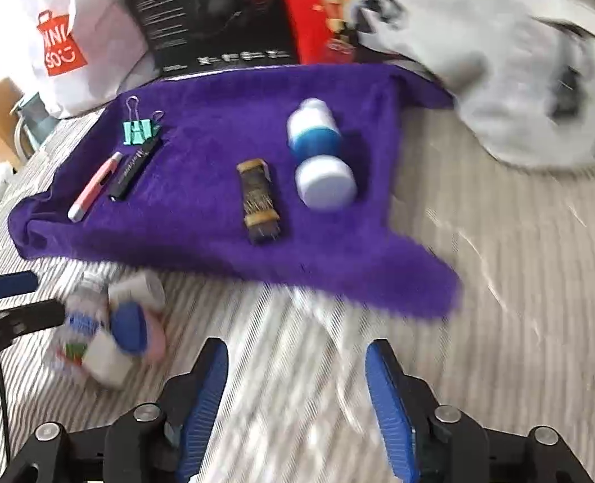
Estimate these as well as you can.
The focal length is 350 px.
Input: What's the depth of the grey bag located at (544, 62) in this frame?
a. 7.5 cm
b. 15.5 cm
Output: b
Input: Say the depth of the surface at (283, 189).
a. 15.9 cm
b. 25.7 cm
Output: b
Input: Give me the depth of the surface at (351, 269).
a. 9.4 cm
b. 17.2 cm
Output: b
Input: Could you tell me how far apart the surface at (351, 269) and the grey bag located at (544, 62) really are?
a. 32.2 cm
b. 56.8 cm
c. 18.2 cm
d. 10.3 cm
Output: c
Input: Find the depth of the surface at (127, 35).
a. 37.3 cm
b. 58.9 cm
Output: a
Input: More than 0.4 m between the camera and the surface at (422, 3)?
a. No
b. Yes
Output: a
